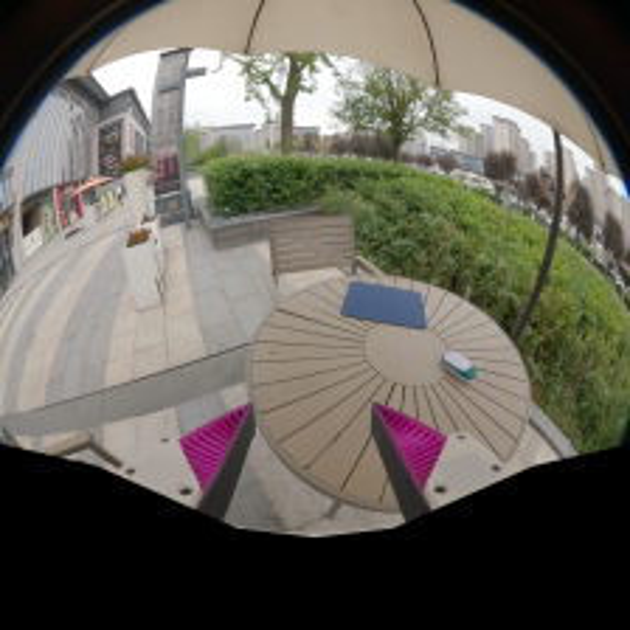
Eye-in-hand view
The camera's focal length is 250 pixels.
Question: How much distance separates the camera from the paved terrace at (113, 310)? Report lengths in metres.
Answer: about 1.872 metres

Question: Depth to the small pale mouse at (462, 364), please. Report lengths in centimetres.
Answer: about 52.1 centimetres

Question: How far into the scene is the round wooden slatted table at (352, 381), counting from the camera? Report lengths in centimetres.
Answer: about 51.9 centimetres

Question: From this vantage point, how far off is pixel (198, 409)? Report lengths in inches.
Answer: about 49.0 inches

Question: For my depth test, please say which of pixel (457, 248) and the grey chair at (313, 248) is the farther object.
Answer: pixel (457, 248)

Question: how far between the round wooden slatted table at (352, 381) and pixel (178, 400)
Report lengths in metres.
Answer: about 1.241 metres

